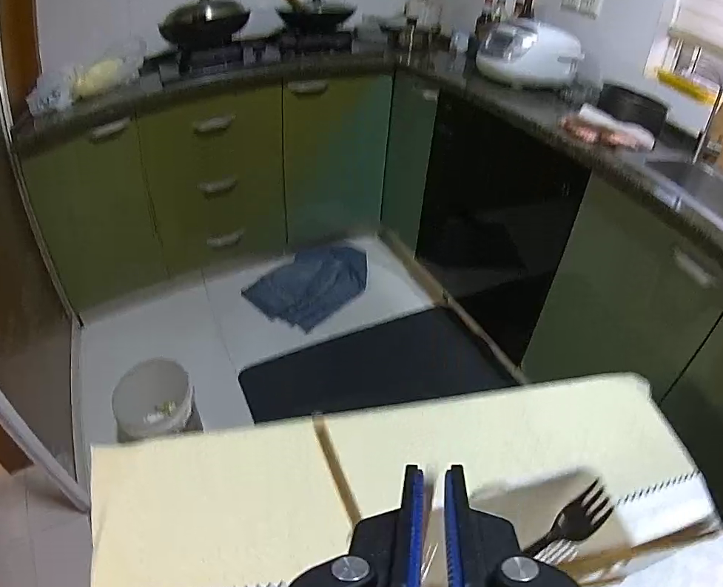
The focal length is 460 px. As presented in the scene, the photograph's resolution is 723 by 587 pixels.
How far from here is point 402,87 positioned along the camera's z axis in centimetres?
147.1

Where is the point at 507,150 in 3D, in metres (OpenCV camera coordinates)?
(0.361, -0.382, 1.102)

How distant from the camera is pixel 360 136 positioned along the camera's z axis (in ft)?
5.289

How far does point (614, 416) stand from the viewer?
42.7 cm

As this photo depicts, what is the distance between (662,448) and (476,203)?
3.250 feet

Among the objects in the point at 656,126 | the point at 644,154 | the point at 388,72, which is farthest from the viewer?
the point at 388,72

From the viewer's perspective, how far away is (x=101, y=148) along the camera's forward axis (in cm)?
120.5

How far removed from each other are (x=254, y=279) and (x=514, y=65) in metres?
1.195

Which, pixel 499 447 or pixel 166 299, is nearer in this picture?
pixel 499 447

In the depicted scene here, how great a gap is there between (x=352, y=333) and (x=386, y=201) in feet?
1.974

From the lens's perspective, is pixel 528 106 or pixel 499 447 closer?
pixel 499 447

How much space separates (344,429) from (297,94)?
1.284m

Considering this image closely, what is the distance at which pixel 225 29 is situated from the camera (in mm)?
1331

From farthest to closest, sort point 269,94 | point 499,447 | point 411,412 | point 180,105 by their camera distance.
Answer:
point 269,94 → point 180,105 → point 411,412 → point 499,447

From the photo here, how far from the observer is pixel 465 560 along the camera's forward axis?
0.073m

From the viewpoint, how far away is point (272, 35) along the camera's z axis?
5.388 feet

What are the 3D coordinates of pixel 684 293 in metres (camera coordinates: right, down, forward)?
(0.611, -0.023, 0.717)

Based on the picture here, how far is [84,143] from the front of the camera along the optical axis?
116.7 centimetres

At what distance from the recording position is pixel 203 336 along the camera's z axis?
5.006 feet

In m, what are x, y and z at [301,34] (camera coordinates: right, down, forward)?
(-0.255, -0.978, 1.505)

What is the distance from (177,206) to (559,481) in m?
1.512

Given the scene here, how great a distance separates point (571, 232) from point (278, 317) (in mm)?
1023

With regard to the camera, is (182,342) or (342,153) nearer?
(182,342)
